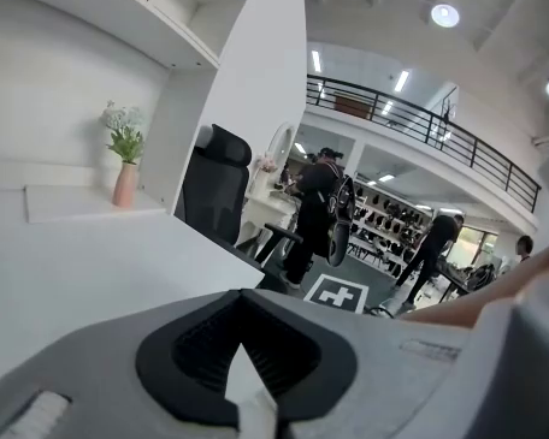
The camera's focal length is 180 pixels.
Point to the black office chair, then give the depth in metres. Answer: (223, 185), 0.97 metres
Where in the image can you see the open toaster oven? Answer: I can't spot any open toaster oven.
